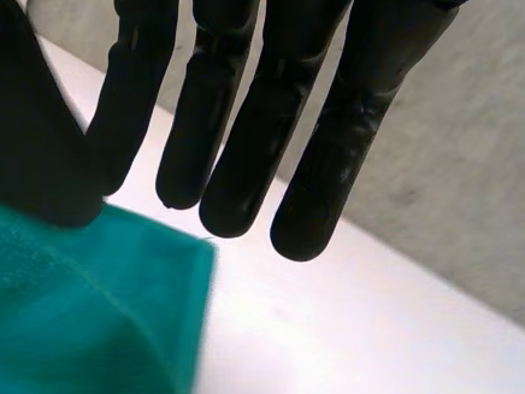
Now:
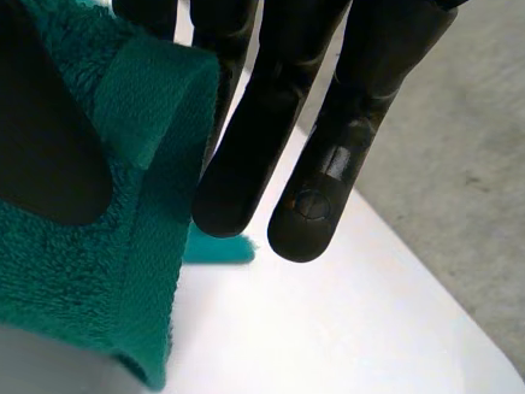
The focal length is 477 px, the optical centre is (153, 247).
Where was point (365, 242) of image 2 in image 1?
[493, 353]
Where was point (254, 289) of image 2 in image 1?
out of view
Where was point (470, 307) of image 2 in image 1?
out of view
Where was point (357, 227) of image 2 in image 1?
[477, 336]
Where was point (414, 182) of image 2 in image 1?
[522, 273]
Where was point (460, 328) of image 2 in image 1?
out of view
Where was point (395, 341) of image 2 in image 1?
out of view
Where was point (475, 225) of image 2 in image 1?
out of view
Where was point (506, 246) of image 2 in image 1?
out of view
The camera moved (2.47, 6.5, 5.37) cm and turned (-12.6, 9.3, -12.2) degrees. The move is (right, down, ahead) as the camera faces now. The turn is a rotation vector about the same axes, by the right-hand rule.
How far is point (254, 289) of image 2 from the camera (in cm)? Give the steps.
Same point in image 1: out of view, so can't triangulate
Depth: about 30.0 cm
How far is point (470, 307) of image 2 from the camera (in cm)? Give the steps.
Same point in image 1: out of view, so can't triangulate
Depth: about 61.0 cm
